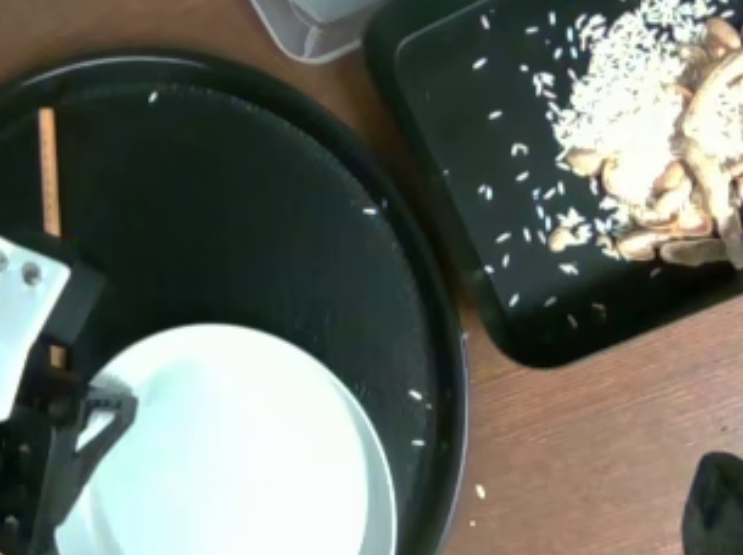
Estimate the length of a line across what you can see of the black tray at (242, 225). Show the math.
Actual span: about 31.8 cm
Edge pixels: (2, 89), (462, 466)
Span in the image = sqrt((462 - 2)^2 + (466 - 89)^2) = 595 px
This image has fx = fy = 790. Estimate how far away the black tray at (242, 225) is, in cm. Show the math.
Distance = focal length * actual span / span in the image = 790 * 31.8 / 595 = 42.2 cm
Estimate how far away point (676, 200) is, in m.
0.37
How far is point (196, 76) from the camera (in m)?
0.43
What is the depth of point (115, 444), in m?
0.43
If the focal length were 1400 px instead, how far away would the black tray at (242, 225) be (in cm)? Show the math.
Distance = focal length * actual span / span in the image = 1400 * 31.8 / 595 = 74.8 cm
